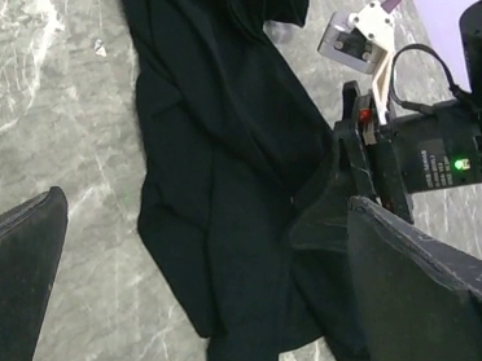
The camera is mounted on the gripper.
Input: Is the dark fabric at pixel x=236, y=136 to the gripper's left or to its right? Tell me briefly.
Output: Right, as far as I can tell.
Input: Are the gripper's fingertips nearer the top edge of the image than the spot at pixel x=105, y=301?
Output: Yes.
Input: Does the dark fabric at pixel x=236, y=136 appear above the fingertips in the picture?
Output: Yes.
